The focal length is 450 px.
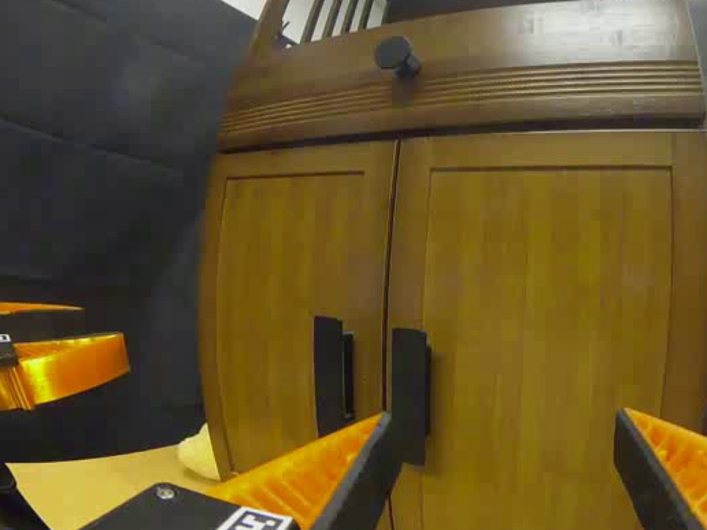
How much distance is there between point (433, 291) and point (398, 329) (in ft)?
0.158

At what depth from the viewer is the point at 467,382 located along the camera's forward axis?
1.138 ft

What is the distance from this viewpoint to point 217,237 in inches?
20.60

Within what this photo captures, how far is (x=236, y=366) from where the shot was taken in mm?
507

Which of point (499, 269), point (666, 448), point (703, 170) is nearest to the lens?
point (666, 448)

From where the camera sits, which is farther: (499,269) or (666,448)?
(499,269)

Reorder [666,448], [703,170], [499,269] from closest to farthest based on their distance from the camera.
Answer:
[666,448] < [703,170] < [499,269]

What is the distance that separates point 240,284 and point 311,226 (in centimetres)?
12.6

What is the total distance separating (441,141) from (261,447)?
0.442 meters

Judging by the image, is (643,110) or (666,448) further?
(643,110)

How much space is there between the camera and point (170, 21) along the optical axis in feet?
3.944

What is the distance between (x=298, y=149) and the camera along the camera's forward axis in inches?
18.08

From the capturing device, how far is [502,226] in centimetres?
33.3

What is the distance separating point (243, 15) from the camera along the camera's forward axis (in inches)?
55.54

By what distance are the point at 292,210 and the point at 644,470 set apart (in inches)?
16.32

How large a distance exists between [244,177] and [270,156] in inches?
1.86

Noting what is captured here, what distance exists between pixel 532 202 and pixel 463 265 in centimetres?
8.1

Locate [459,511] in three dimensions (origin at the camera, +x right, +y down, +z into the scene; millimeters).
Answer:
(75, 268, 351)

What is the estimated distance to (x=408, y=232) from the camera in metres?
0.381

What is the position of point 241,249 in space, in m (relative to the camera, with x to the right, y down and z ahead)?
(-0.131, -0.017, 0.499)

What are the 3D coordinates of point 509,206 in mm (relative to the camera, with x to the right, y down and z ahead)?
(123, -53, 330)

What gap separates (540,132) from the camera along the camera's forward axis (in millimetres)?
315

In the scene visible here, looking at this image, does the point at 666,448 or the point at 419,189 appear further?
the point at 419,189
